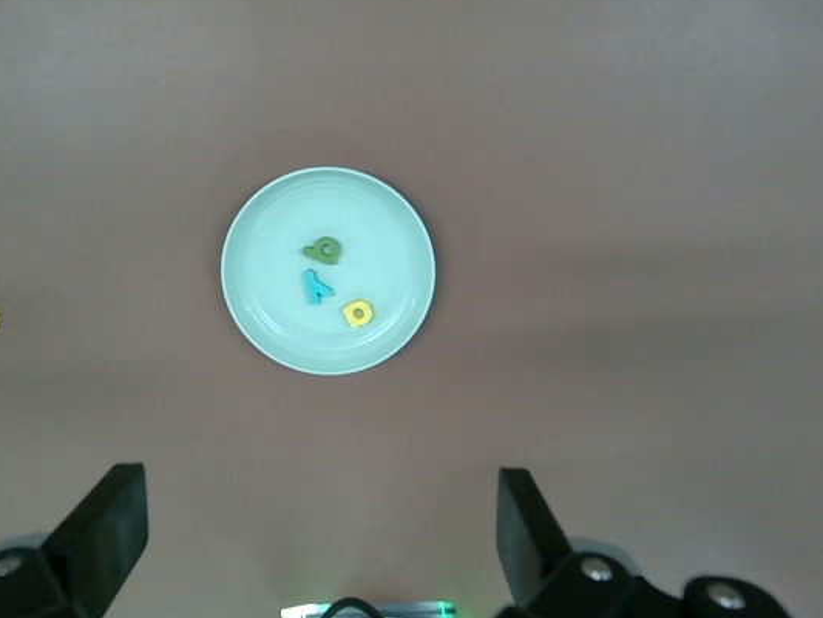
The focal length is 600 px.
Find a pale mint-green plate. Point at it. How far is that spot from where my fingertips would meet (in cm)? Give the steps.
Where the fingertips would meet: at (327, 481), depth: about 16.4 cm
Pale mint-green plate: at (385, 268), depth: about 57.4 cm
Forward = object depth - fingertip depth = 57.4 - 16.4 = 41.0 cm
Right of the fingertips: about 2.8 cm
Down from the fingertips: about -5.5 cm
Total distance = sqrt(forward^2 + right^2 + down^2) = sqrt(41.0^2 + 2.8^2 + (-5.5)^2) = 41.5 cm
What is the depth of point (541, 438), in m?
0.618
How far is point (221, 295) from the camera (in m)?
0.588
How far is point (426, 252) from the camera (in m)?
0.554
